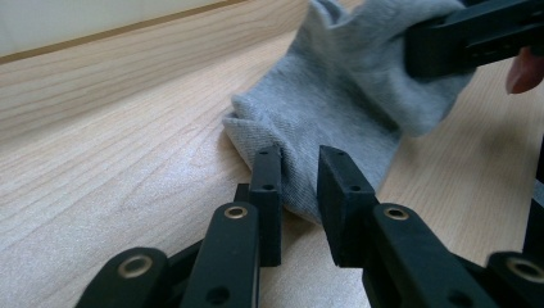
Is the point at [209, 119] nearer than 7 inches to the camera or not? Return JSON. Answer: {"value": true}
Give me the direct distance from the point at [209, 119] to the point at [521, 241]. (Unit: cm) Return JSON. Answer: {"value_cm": 17.2}
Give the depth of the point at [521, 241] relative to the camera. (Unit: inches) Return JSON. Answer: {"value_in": 5.7}
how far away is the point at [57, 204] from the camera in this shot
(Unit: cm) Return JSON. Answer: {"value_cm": 9.3}
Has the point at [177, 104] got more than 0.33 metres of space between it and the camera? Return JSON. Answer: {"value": false}
